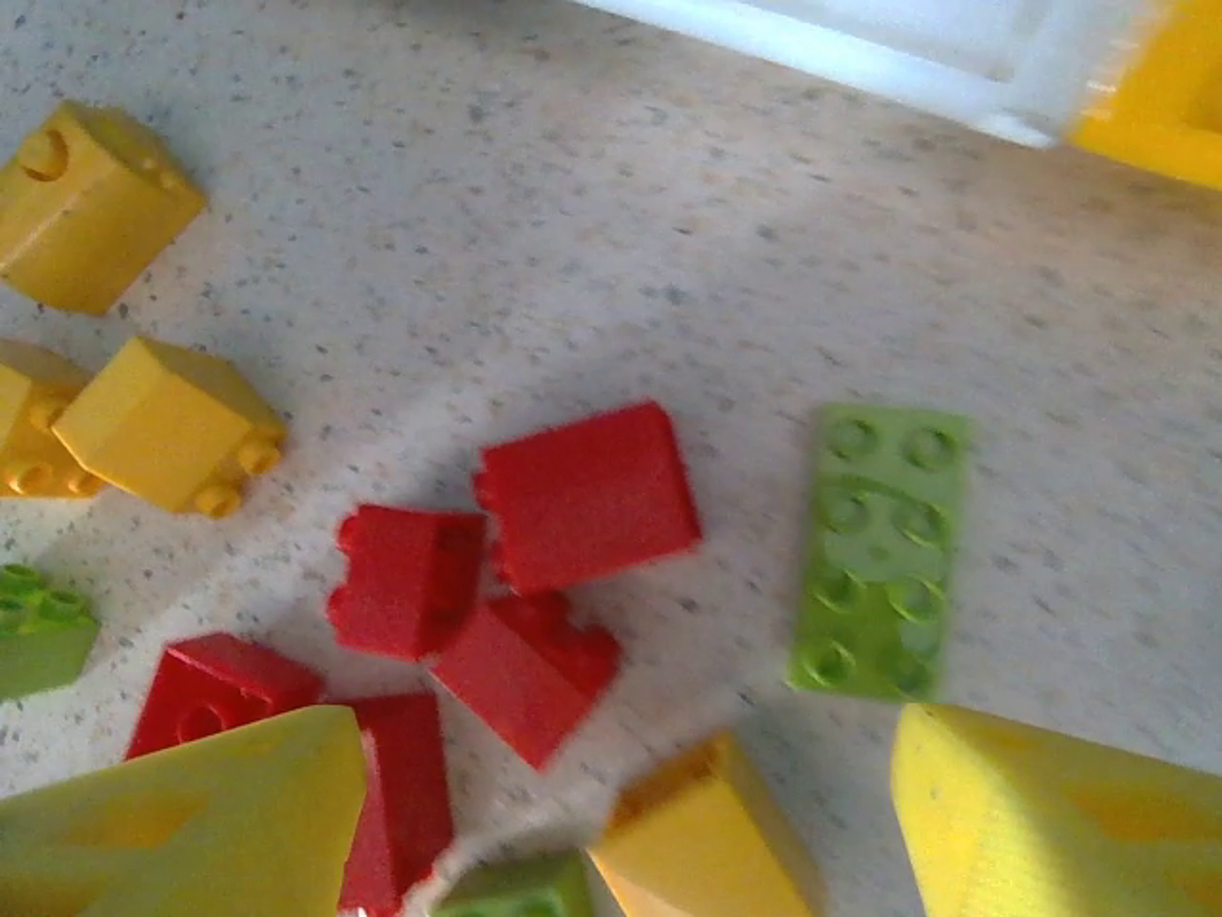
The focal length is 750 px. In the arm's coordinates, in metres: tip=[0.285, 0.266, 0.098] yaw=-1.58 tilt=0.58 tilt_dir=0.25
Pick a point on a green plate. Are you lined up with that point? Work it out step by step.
Green plate: pixel (879, 545)
Spot straight below the gripper: (684, 647)
Gap right in the picture ≈ 0.044 m
Gap up in the picture ≈ 0.023 m
Picture right, in the arm's axes = (cos(yaw), sin(yaw)) = (cos(-1.58), sin(-1.58)) = (-0.009, -1.000)
Picture up, in the arm's axes = (-sin(yaw), cos(yaw)) = (1.000, -0.009)
Move = gap right × picture right + gap up × picture up = 0.044 × (-0.009, -1.000) + 0.023 × (1.000, -0.009) = (0.023, -0.044) m
Goal = tip + move = (0.285, 0.266) + (0.023, -0.044) = (0.308, 0.222) m
Distance to move = √(0.023² + (-0.044)²) = 0.050 m
Lined up (within 0.02 m)? 0.050 ≥ 0.02, so no
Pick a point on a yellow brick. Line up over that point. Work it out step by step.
Yellow brick: pixel (707, 851)
Spot straight below the gripper: (684, 647)
Gap right in the picture ≈ 0.006 m
Gap up in the picture ≈ -0.035 m
Picture right, in the arm's axes = (cos(yaw), sin(yaw)) = (cos(-1.58), sin(-1.58)) = (-0.009, -1.000)
Picture up, in the arm's axes = (-sin(yaw), cos(yaw)) = (1.000, -0.009)
Move = gap right × picture right + gap up × picture up = 0.006 × (-0.009, -1.000) + (-0.035) × (1.000, -0.009) = (-0.035, -0.006) m
Goal = tip + move = (0.285, 0.266) + (-0.035, -0.006) = (0.250, 0.260) m
Distance to move = √((-0.035)² + (-0.006)²) = 0.036 m
Lined up already (within 0.02 m)? 0.036 ≥ 0.02, so no
